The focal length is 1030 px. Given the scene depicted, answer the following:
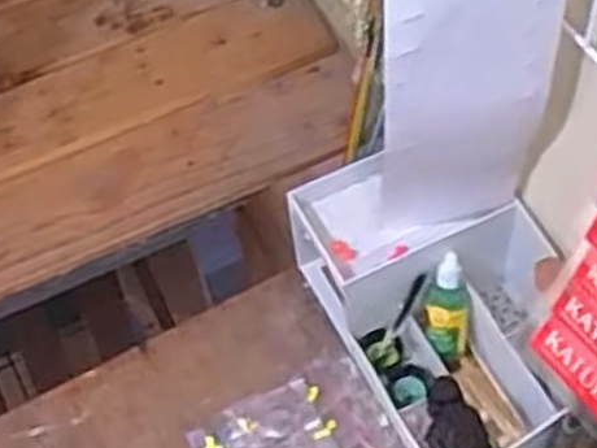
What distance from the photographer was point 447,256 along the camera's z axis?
726 millimetres

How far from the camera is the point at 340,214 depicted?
0.77 meters

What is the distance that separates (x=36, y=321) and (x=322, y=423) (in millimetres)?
916

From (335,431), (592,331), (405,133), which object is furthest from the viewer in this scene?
(335,431)

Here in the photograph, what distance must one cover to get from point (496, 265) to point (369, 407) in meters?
0.14

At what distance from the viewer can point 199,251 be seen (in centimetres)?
88.5

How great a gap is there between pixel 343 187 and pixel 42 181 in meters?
0.23

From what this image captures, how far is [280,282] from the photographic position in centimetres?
81.4

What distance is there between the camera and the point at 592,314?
0.54 metres

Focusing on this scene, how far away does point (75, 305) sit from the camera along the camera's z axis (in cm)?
155.0

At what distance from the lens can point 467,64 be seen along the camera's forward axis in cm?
55.4

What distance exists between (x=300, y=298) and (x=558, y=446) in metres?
0.22

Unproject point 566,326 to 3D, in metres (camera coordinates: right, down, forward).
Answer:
(0.147, 0.056, 0.562)

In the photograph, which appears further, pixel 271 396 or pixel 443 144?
pixel 271 396

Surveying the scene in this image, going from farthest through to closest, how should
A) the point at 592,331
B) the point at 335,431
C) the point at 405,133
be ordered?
the point at 335,431
the point at 405,133
the point at 592,331

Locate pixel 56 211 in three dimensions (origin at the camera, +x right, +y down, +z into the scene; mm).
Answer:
(-181, -10, 770)

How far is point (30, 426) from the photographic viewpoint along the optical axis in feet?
2.50

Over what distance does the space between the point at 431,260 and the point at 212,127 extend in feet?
0.68

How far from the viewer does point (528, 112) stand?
597 mm

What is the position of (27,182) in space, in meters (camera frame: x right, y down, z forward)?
(-0.207, -0.032, 0.790)

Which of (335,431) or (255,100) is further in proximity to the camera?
(255,100)

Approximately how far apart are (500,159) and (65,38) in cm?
40.2

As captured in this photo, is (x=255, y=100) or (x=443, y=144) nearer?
(x=443, y=144)
